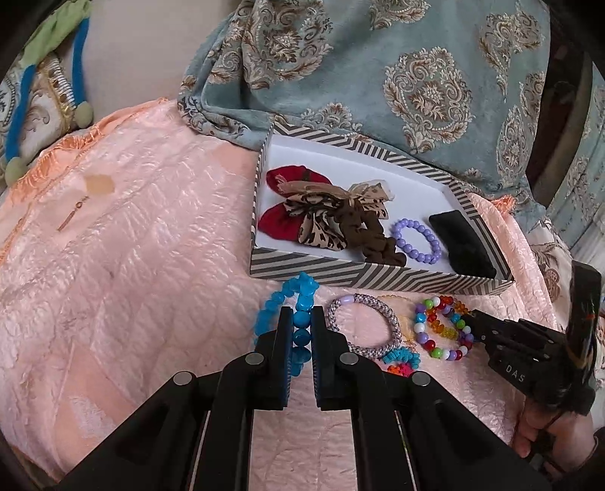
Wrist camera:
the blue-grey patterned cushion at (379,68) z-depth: 0.31 meters
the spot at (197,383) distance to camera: 0.07 meters
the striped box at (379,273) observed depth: 0.17 meters
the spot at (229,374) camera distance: 0.07 meters
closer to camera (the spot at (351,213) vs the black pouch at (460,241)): The spot at (351,213)
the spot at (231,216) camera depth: 0.21 meters
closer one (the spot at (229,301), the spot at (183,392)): The spot at (183,392)
